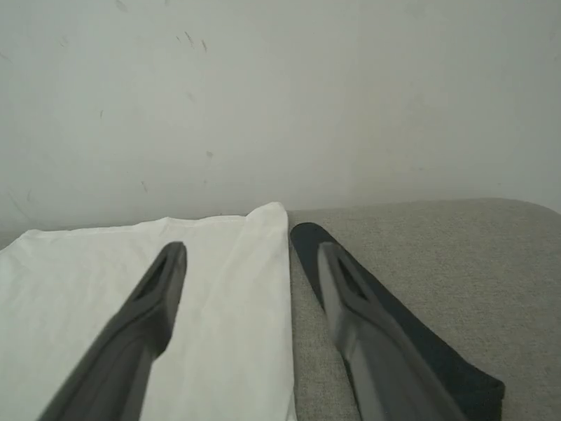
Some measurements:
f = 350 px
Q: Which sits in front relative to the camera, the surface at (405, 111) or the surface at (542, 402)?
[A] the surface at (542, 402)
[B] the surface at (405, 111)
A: A
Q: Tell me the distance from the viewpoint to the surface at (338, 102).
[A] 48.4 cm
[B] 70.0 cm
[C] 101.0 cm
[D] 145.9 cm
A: A
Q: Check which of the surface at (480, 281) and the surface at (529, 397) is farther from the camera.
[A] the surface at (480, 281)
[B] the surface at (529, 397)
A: A
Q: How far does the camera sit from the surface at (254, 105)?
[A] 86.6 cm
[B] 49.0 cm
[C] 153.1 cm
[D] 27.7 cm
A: B
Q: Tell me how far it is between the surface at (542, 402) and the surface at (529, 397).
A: 0.7 cm
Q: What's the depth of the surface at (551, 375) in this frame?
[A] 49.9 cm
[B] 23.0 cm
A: B
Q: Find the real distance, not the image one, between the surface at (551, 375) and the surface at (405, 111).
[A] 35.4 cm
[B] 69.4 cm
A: A
